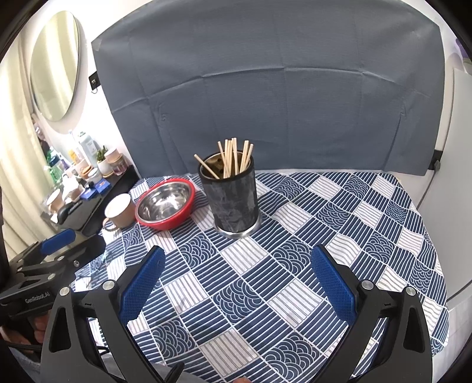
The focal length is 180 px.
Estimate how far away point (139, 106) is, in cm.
47.0
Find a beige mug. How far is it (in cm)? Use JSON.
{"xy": [120, 209], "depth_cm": 45.0}
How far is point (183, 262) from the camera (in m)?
0.374
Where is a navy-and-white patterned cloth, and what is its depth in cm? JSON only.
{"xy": [232, 309], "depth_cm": 28.4}
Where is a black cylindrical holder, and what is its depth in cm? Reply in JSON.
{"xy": [232, 197], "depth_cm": 32.9}
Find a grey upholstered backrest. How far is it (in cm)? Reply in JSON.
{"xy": [327, 84], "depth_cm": 34.7}
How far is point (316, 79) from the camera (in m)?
0.345
